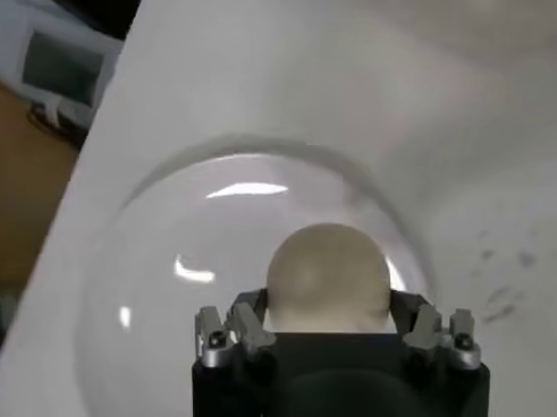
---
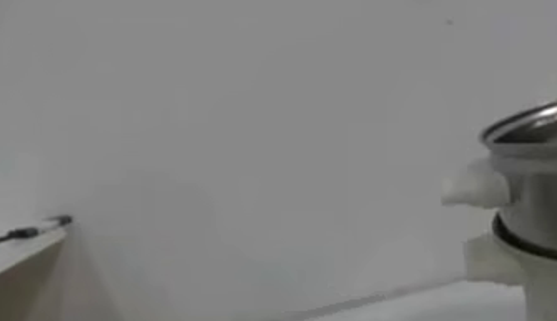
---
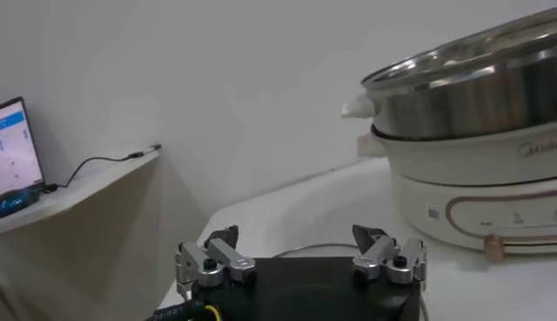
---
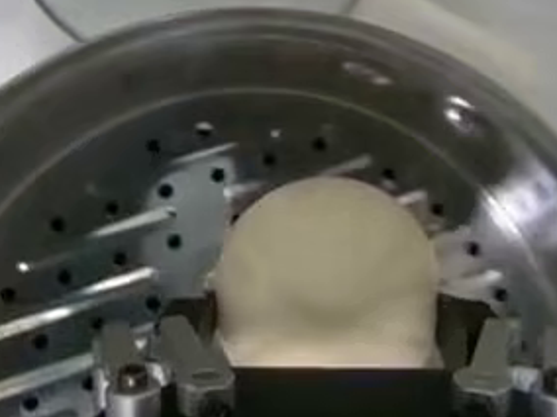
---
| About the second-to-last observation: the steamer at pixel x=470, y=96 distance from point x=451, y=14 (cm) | 49.7 |
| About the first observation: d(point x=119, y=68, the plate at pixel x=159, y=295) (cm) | 22.3 |
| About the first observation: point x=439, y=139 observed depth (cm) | 36.4 |
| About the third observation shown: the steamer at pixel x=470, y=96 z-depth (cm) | 26.1 |
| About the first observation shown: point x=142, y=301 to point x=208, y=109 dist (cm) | 19.6 |
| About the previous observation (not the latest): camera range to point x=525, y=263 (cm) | 29.3 |
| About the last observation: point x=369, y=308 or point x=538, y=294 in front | point x=369, y=308 |
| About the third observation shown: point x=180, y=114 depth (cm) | 73.1 |
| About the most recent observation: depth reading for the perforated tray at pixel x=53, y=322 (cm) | 28.1 |
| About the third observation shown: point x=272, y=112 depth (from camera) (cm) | 71.6 |
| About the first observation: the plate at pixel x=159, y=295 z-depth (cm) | 36.4 |
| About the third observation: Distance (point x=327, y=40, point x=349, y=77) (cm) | 10.0 |
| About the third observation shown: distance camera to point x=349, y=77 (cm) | 68.2 |
